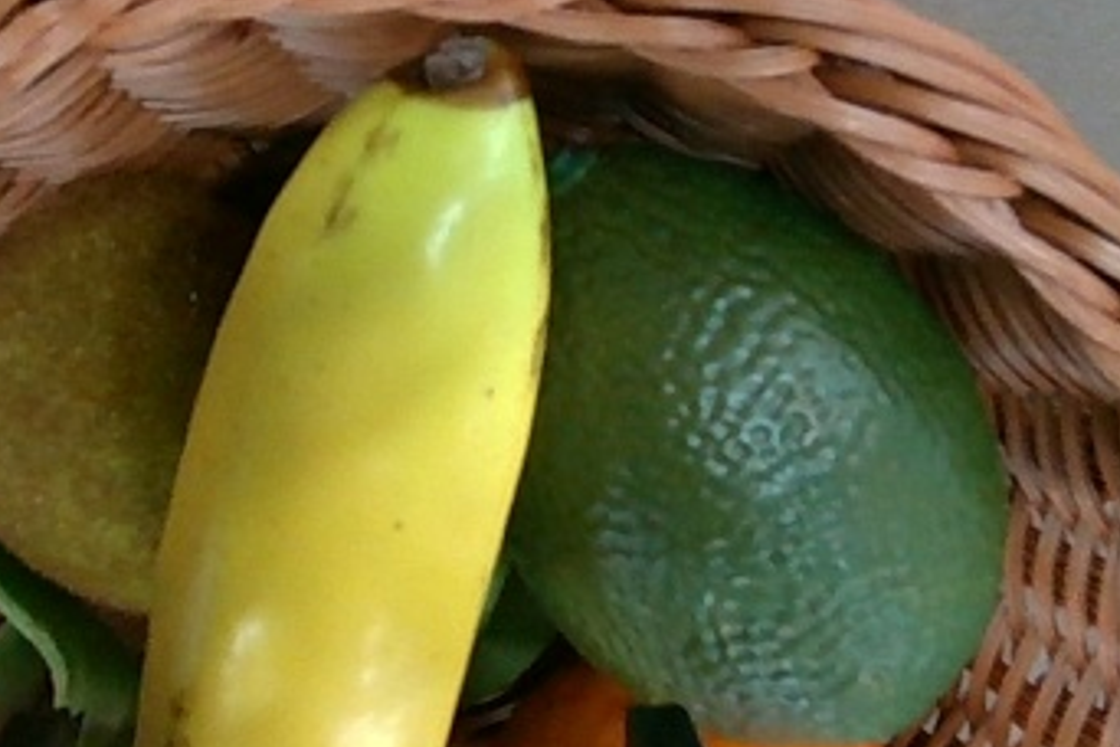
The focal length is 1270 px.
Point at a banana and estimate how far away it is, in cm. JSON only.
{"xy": [348, 466], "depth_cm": 13.1}
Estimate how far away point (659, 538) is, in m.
0.148
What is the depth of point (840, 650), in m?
0.150
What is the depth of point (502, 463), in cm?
13.9
